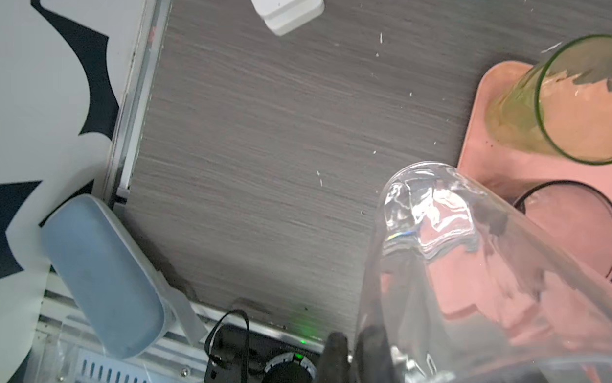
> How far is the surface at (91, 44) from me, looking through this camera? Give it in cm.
I'd say 40.8 centimetres.
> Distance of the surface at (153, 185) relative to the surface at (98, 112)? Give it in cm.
It's about 11.8 centimetres.
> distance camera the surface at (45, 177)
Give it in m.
It's 0.412 metres away.
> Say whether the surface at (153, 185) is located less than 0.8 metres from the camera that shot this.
Yep.
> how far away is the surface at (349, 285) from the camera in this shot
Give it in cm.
I'd say 38.7 centimetres.
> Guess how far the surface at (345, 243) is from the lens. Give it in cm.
It's about 38.3 centimetres away.
